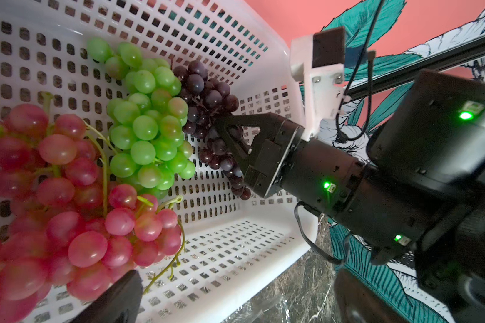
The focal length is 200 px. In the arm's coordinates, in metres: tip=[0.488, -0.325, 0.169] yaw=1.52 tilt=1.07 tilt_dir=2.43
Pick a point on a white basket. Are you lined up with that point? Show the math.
White basket: pixel (24, 36)
Spot straight below the gripper: (153, 262)
Error right in the image ≈ -0.101 m
Error up in the image ≈ 0.162 m
Image right, in the arm's axes = (cos(yaw), sin(yaw)) = (cos(1.52), sin(1.52)) = (0.051, 0.999)
Image up, in the arm's axes = (-sin(yaw), cos(yaw)) = (-0.999, 0.051)
Move = error right × image right + error up × image up = -0.101 × (0.051, 0.999) + 0.162 × (-0.999, 0.051) = (-0.167, -0.093) m
Goal = tip + move = (0.488, -0.325) + (-0.167, -0.093) = (0.321, -0.418) m
Distance to move = √((-0.167)² + (-0.093)²) = 0.191 m
Lined up (within 0.02 m)? 0.191 ≥ 0.02, so no
